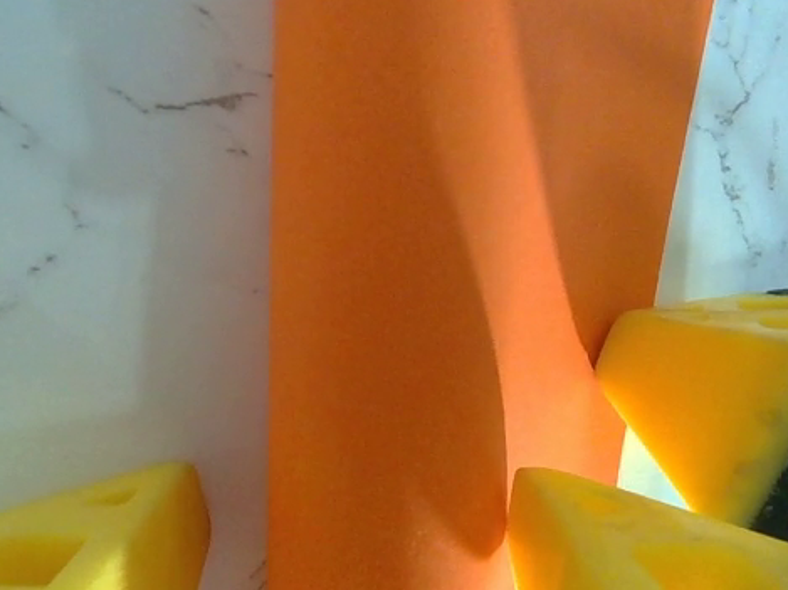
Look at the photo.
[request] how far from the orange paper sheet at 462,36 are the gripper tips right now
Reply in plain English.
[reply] The orange paper sheet at 462,36 is located 67 mm from the end effector's fingertips.
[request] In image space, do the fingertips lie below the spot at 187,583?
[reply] No.
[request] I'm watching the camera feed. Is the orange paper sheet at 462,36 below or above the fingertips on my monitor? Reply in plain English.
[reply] The orange paper sheet at 462,36 appears above the fingertips in the 2D image.
